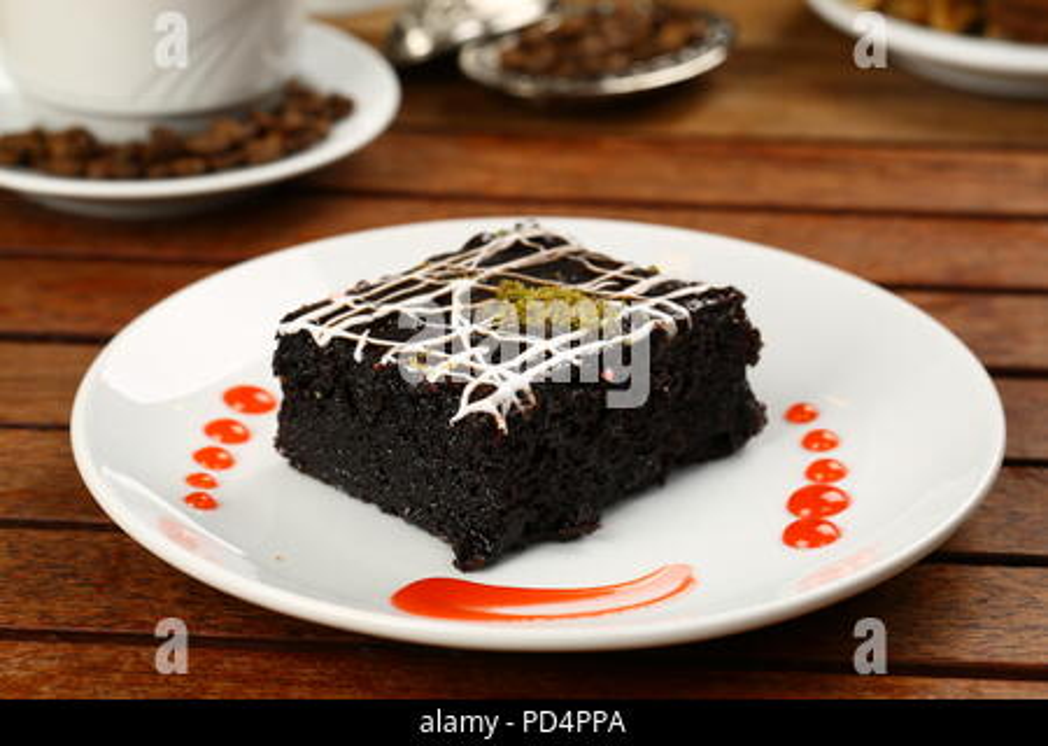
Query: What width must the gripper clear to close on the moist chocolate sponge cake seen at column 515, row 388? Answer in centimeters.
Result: 6.5 cm
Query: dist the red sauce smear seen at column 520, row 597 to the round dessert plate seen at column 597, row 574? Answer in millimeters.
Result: 18 mm
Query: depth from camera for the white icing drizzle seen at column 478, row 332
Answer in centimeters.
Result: 50.4 cm
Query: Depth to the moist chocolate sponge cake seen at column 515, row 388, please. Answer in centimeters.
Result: 48.6 cm
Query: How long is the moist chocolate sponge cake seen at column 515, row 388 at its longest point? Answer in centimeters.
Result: 9.9 cm
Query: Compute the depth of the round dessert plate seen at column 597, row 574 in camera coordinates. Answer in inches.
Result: 19.2 in
